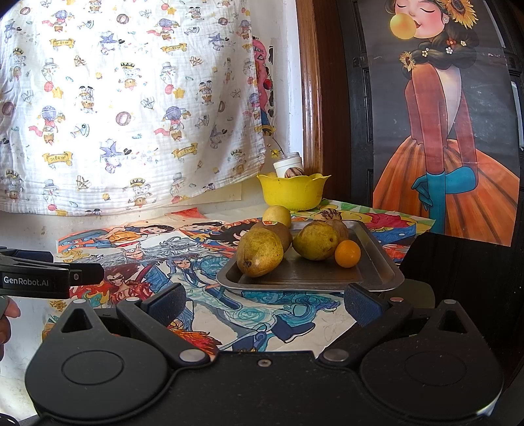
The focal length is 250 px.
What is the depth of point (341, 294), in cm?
23.4
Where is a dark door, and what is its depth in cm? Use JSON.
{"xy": [453, 273], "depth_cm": 67.8}
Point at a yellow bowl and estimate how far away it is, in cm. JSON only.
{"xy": [293, 192], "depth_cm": 64.4}
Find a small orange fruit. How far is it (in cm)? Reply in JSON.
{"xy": [347, 253], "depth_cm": 29.2}
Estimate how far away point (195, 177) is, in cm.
61.6
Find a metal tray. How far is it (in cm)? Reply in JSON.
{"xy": [377, 272], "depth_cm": 27.3}
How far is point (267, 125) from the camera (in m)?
0.765
